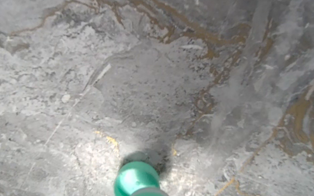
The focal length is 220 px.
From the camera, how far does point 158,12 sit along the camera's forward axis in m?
0.110

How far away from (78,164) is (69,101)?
1.42 inches

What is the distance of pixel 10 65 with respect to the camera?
118mm

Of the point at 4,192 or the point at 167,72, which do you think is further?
the point at 4,192

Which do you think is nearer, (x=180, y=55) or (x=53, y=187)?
(x=180, y=55)

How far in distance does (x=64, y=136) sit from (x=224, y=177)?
0.094 m

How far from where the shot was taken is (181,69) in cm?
11.6

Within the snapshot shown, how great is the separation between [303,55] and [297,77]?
0.010m

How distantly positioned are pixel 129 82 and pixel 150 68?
0.013m

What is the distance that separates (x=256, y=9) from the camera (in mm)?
108

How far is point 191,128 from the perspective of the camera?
0.123m

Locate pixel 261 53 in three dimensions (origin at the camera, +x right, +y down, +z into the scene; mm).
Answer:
(52, -21, 113)

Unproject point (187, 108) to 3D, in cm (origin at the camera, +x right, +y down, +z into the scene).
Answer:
(1.6, 0.5, 12.1)

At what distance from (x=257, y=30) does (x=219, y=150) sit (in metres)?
0.061

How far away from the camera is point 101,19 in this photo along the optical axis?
0.111m

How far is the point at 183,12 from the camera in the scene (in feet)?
0.359

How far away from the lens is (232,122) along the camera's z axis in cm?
12.2

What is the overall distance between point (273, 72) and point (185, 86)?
44 millimetres

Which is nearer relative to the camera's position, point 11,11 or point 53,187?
point 11,11

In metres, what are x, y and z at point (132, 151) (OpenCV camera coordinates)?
(-0.014, 0.028, 0.128)

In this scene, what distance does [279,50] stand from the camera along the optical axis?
4.41 inches
